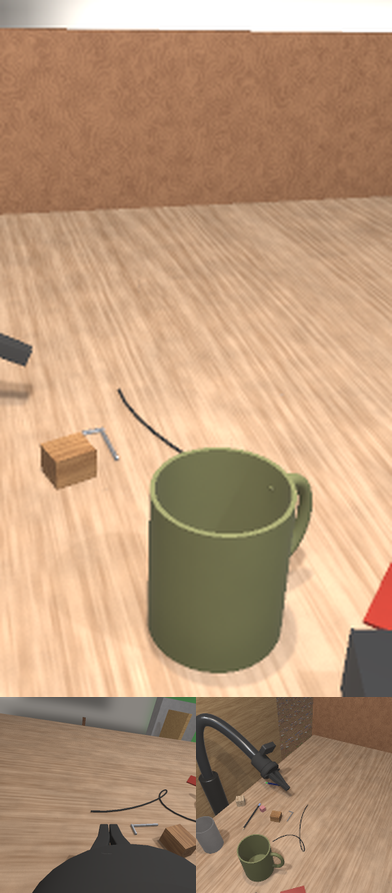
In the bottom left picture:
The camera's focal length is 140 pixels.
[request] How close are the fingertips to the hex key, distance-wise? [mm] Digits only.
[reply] 107
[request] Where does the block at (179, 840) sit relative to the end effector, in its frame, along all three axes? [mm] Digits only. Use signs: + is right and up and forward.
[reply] [99, -30, 35]
